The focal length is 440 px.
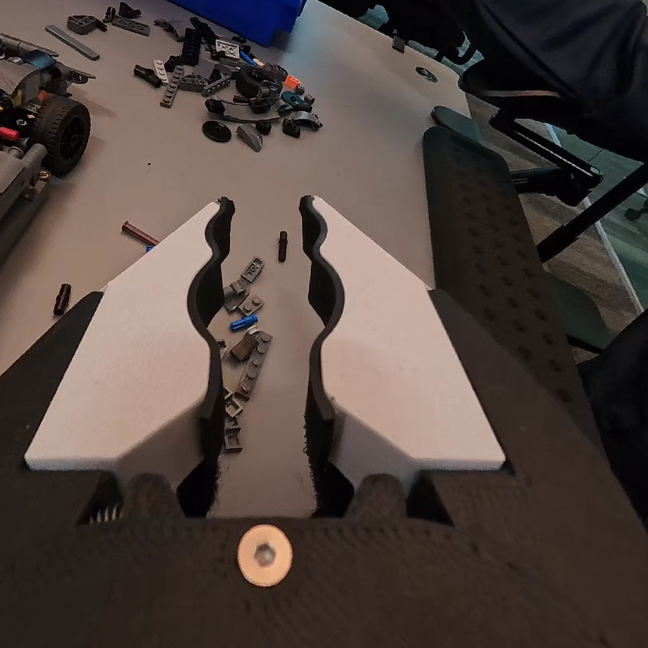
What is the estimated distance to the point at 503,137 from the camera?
2.334 m

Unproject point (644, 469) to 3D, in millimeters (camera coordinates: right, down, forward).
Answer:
(186, 80, 310)

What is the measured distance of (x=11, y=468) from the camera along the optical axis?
6.1 cm

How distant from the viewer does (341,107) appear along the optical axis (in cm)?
43.8

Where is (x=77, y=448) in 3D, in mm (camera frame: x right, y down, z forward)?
(-36, 17, 64)

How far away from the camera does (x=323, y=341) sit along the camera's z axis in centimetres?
8.4

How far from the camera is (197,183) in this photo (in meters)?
0.288

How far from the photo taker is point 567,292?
608mm

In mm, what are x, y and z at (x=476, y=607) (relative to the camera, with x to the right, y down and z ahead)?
(15, 28, 53)

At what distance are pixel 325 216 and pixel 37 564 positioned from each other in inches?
3.68

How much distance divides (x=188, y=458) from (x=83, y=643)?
2.9 centimetres

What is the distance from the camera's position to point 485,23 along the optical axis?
39.7cm

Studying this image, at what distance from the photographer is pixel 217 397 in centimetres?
7.5

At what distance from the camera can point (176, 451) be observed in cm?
7.0

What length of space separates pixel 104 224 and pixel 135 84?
0.155m
